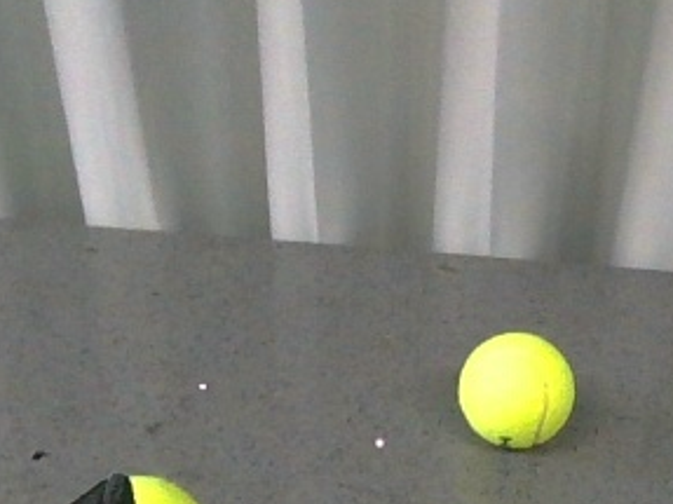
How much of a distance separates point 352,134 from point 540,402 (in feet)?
1.001

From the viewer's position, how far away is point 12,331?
0.653 metres

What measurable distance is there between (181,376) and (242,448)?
0.086 metres

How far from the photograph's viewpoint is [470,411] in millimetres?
533

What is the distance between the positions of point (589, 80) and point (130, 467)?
431 mm

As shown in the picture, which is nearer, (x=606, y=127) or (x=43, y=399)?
(x=43, y=399)

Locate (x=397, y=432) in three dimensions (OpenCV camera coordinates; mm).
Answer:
(37, 108, 553)

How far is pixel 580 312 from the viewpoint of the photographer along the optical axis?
679mm

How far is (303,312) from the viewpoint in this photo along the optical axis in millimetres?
676

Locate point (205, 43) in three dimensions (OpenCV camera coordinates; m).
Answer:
(-0.099, -0.158, 0.741)

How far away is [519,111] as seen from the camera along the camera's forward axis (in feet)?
2.283

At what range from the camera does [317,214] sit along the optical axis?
759 mm

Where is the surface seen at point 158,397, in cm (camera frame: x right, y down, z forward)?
(-10.9, 9.0, 58.3)

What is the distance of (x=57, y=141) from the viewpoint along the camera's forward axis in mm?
805

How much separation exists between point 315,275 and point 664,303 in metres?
0.267

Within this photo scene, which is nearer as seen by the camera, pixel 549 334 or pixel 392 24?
pixel 549 334

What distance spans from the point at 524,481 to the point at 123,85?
0.435 m

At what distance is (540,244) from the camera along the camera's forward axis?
2.486 feet

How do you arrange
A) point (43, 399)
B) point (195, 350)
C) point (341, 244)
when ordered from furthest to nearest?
1. point (341, 244)
2. point (195, 350)
3. point (43, 399)

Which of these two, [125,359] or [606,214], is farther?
[606,214]

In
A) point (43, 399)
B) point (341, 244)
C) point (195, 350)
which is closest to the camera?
point (43, 399)

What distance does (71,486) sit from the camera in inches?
20.12

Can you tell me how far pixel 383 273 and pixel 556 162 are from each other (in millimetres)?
161
